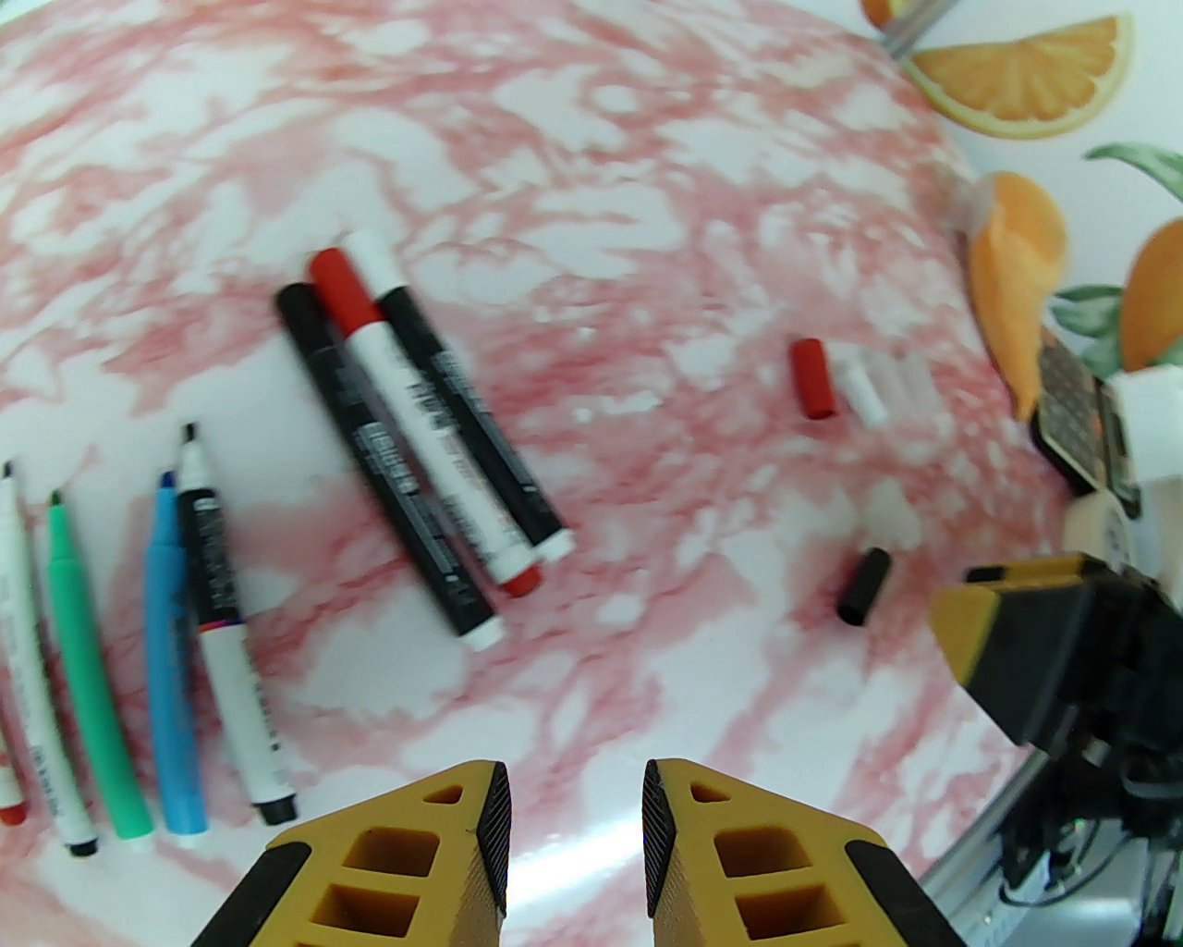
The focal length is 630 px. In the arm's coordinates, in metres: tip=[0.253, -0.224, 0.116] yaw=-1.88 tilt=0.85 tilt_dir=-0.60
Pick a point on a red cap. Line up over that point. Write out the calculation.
Red cap: at (343, 294)
Going straight down, the gripper lands at: (436, 720)
Offset right in the image ≈ -0.045 m
Offset up in the image ≈ 0.143 m
Image right, in the arm's axes = (cos(yaw), sin(yaw)) = (cos(-1.88), sin(-1.88)) = (-0.304, -0.953)
Image up, in the arm's axes = (-sin(yaw), cos(yaw)) = (0.953, -0.304)
Move = offset right × image right + offset up × image up = -0.045 × (-0.304, -0.953) + 0.143 × (0.953, -0.304) = (0.150, -0.001) m
New position = tip + move = (0.253, -0.224) + (0.150, -0.001) = (0.403, -0.225) m
Length of the move = √(0.150² + (-0.001)²) = 0.150 m
Already lined up (within 0.02 m)? 0.150 ≥ 0.02, so no
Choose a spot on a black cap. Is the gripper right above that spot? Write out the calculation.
Black cap: at (860, 593)
Going straight down, the gripper lands at: (436, 720)
Offset right in the image ≈ 0.182 m
Offset up in the image ≈ 0.045 m
Image right, in the arm's axes = (cos(yaw), sin(yaw)) = (cos(-1.88), sin(-1.88)) = (-0.304, -0.953)
Image up, in the arm's axes = (-sin(yaw), cos(yaw)) = (0.953, -0.304)
Move = offset right × image right + offset up × image up = 0.182 × (-0.304, -0.953) + 0.045 × (0.953, -0.304) = (-0.012, -0.187) m
New position = tip + move = (0.253, -0.224) + (-0.012, -0.187) = (0.241, -0.411) m
Length of the move = √((-0.012)² + (-0.187)²) = 0.187 m
Lined up (within 0.02 m)? 0.187 ≥ 0.02, so no
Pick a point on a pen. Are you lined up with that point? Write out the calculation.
Pen: at (252, 741)
Going straight down, the gripper lands at: (436, 720)
Offset right in the image ≈ -0.060 m
Offset up in the image ≈ -0.010 m
Image right, in the arm's axes = (cos(yaw), sin(yaw)) = (cos(-1.88), sin(-1.88)) = (-0.304, -0.953)
Image up, in the arm's axes = (-sin(yaw), cos(yaw)) = (0.953, -0.304)
Move = offset right × image right + offset up × image up = -0.060 × (-0.304, -0.953) + (-0.010) × (0.953, -0.304) = (0.009, 0.060) m
New position = tip + move = (0.253, -0.224) + (0.009, 0.060) = (0.262, -0.164) m
Length of the move = √(0.009² + 0.060²) = 0.061 m
Lined up (within 0.02 m)? 0.061 ≥ 0.02, so no
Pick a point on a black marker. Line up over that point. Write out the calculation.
Black marker: at (367, 438)
Going straight down, the gripper lands at: (436, 720)
Offset right in the image ≈ -0.028 m
Offset up in the image ≈ 0.089 m
Image right, in the arm's axes = (cos(yaw), sin(yaw)) = (cos(-1.88), sin(-1.88)) = (-0.304, -0.953)
Image up, in the arm's axes = (-sin(yaw), cos(yaw)) = (0.953, -0.304)
Move = offset right × image right + offset up × image up = -0.028 × (-0.304, -0.953) + 0.089 × (0.953, -0.304) = (0.093, 0.000) m
New position = tip + move = (0.253, -0.224) + (0.093, 0.000) = (0.346, -0.224) m
Length of the move = √(0.093² + 0.000²) = 0.093 m
Already lined up (within 0.02 m)? 0.093 ≥ 0.02, so no
